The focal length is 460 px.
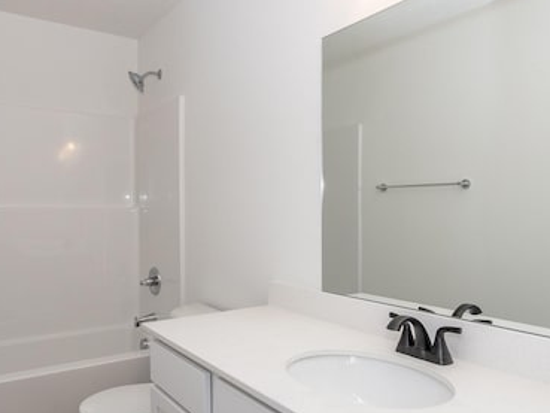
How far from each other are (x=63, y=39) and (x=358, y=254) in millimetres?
2468

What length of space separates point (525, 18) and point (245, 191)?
1225 mm

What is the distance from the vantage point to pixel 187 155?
2.56m

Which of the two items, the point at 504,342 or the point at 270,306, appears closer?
the point at 504,342

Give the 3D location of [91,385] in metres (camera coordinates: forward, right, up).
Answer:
(2.18, -0.90, -0.88)

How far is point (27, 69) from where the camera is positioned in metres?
2.79

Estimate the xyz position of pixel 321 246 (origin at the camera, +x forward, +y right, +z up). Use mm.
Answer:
(1660, 162, -145)

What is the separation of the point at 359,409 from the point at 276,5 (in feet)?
5.15

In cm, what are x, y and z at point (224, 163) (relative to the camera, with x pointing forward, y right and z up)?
(220, -25, 21)

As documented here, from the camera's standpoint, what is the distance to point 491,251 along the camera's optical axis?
123cm

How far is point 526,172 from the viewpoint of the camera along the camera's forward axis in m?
1.15

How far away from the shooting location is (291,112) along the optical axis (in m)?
1.80

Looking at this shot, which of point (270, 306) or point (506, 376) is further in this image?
point (270, 306)

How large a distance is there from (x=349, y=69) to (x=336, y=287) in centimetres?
74

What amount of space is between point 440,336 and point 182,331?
76cm

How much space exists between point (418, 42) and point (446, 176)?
413mm

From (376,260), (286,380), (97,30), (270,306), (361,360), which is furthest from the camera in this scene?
(97,30)

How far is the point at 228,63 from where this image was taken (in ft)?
7.13

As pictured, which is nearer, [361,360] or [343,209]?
[361,360]

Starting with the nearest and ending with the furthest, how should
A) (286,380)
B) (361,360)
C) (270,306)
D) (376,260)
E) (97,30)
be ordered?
(286,380)
(361,360)
(376,260)
(270,306)
(97,30)

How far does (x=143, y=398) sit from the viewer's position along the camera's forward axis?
1.95 m

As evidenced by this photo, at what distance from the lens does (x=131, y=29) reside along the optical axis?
2.99 meters

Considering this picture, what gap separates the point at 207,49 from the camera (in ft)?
7.71
